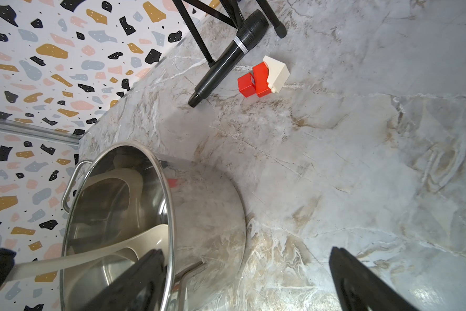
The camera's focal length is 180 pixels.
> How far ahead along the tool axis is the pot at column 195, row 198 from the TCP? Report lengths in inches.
Approximately 4.4 in.
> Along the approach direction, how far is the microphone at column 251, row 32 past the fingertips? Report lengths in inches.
Looks like 13.7 in.
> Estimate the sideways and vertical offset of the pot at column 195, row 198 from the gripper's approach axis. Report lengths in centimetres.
Move the gripper 6.7 cm left and 5.3 cm down.
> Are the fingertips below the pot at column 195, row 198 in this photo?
Yes.
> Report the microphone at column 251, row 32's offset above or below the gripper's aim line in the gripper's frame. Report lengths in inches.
It's 5.4 in up in the gripper's frame.
